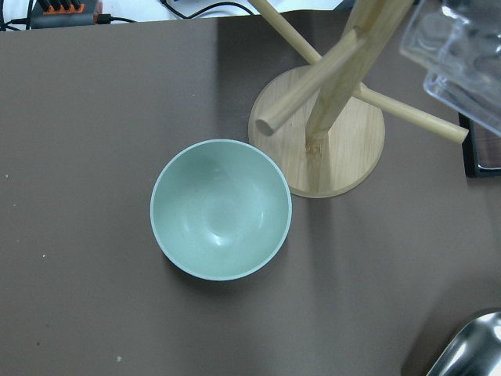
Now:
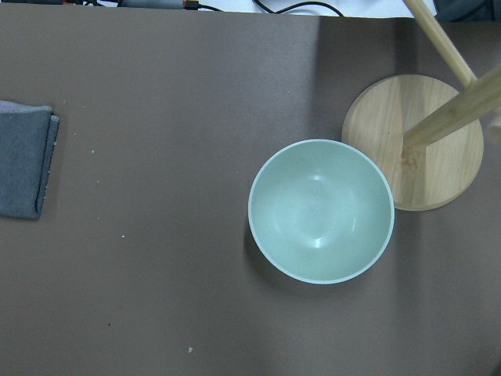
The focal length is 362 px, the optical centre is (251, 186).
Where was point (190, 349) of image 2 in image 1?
[119, 358]
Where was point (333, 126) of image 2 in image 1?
[240, 123]
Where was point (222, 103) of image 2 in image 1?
[130, 113]
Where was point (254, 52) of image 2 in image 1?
[157, 60]
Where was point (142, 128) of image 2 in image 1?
[54, 147]
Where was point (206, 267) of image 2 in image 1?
[127, 276]
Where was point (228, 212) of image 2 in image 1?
[145, 220]
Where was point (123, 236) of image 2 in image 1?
[43, 255]
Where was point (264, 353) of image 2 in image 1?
[191, 353]
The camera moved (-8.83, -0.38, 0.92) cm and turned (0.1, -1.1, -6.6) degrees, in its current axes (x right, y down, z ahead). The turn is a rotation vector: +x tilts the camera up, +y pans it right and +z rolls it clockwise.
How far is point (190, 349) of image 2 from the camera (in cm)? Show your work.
Match in image 1: (119, 358)
Lens distortion: small
Corrected for the turn = (119, 358) rotated by (-0.1, 1.1, 6.6) degrees = (108, 342)
Parallax in x = 108 − 190 = -82 px
Pixels from centre = 108 − 251 = -143 px
Depth = (focal length × move right − pixels from centre × move ahead) ÷ parallax = (362 × (-8.83) − (-143) × 0.92) ÷ (-82) = (-3196.46 − (-131.56)) ÷ (-82) = -3064.9 ÷ (-82) = 37.4 cm
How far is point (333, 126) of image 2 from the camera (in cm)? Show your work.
Match in image 1: (240, 123)
Lens distortion: small
Corrected for the turn = (240, 123) rotated by (-0.1, 1.1, 6.6) degrees = (254, 123)
Parallax in x = 254 − 333 = -79 px
Pixels from centre = 254 − 251 = 3 px
Depth = (focal length × move right − pixels from centre × move ahead) ÷ parallax = (362 × (-8.83) − 3 × 0.92) ÷ (-79) = (-3196.46 − 2.76) ÷ (-79) = -3199.22 ÷ (-79) = 40.5 cm
